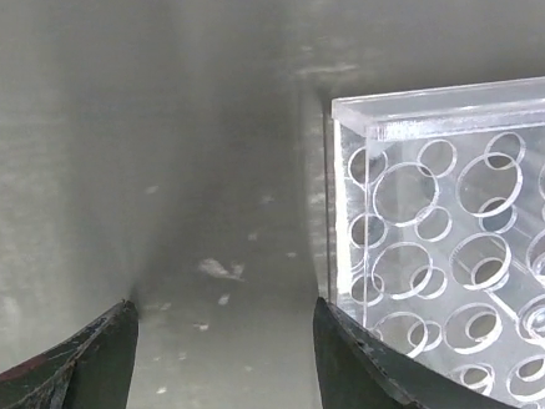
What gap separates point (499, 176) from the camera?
0.147m

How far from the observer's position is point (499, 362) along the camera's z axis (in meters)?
0.166

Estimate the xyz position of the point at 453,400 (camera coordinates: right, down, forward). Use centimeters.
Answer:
(2.9, 3.2, 7.8)

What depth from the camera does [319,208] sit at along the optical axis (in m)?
0.145

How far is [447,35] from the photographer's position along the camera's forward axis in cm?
13.5

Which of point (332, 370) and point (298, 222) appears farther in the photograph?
point (298, 222)

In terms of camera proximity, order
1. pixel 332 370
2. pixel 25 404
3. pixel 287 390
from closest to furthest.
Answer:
pixel 25 404 → pixel 332 370 → pixel 287 390

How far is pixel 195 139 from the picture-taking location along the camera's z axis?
0.134 meters

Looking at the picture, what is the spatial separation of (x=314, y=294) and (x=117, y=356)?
0.212 ft

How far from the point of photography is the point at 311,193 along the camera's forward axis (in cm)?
14.3

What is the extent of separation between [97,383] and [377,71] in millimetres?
104

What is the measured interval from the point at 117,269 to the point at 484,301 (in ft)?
0.380

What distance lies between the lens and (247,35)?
12.8 centimetres

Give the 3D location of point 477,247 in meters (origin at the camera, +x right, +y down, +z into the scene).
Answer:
(0.062, 0.013, 0.153)

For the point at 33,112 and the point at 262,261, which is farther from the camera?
the point at 262,261

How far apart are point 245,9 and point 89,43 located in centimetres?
4.0

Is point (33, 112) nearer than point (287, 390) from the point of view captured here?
Yes

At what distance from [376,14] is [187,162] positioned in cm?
6.2

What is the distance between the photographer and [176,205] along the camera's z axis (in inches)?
5.48

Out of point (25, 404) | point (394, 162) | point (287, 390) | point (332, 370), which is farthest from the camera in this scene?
point (287, 390)

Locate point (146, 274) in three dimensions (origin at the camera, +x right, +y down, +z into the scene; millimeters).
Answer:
(-38, 21, 145)

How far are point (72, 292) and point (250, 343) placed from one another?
0.191 feet

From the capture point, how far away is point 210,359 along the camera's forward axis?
157 millimetres
